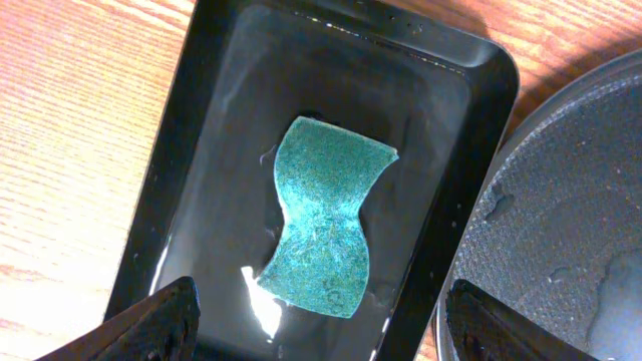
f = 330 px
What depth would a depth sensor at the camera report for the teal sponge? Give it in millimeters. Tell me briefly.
205 mm, roughly.

